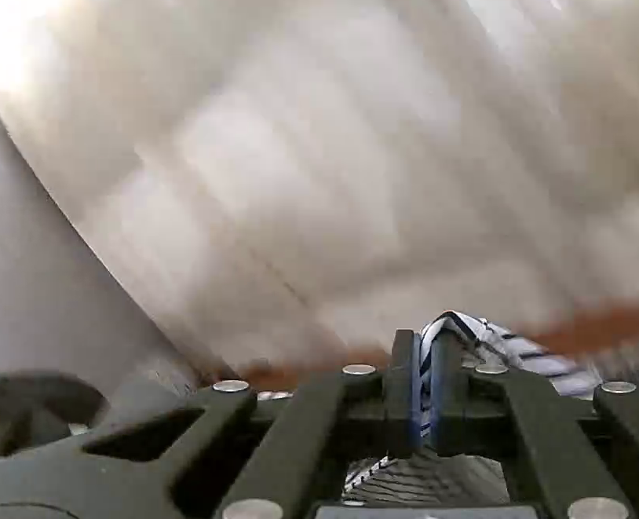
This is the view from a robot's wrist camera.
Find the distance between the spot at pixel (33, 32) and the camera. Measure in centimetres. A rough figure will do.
99
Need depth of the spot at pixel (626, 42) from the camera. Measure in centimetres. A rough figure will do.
47
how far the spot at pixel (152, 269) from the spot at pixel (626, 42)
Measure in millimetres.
1012
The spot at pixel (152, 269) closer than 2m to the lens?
Yes.
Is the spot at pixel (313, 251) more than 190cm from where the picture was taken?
No.
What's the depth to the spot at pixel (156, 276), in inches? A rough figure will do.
48
